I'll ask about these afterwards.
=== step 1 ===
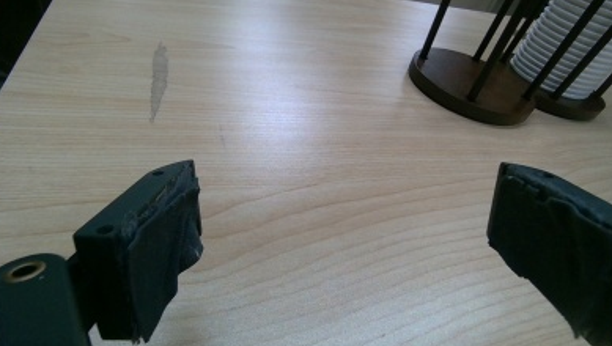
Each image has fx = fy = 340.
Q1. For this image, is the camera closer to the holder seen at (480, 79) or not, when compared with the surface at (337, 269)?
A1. no

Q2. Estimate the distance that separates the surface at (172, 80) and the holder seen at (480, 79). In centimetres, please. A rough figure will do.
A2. 21 cm

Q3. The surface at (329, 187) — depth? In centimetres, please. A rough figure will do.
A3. 17 cm

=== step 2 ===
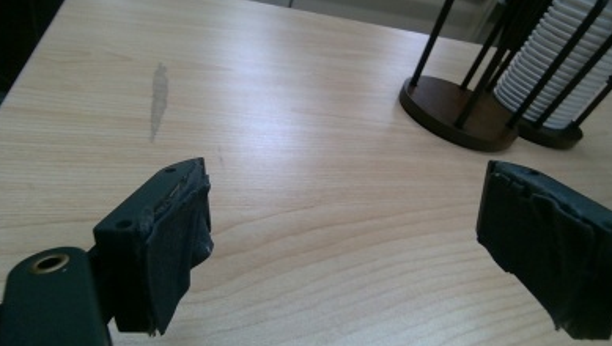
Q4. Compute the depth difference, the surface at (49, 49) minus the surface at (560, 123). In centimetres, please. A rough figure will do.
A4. -9 cm

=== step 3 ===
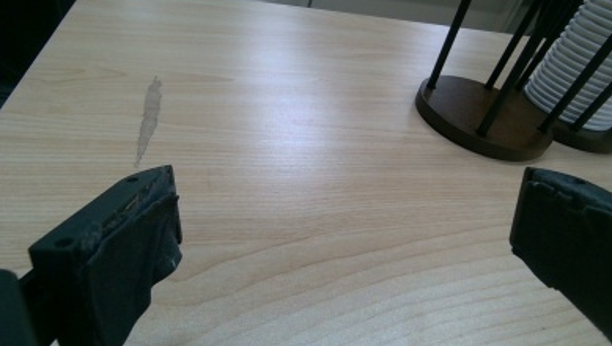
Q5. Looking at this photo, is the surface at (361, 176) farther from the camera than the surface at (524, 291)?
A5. yes

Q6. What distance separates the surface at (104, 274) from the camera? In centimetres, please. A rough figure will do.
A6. 6 cm

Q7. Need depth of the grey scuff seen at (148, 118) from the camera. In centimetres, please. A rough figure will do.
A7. 20 cm

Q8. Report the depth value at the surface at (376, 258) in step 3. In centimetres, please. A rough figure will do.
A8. 16 cm

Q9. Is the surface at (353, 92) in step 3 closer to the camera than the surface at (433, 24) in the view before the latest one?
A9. yes

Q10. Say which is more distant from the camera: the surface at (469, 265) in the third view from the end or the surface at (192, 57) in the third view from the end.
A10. the surface at (192, 57) in the third view from the end

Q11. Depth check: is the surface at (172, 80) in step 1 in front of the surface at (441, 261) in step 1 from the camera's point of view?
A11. no

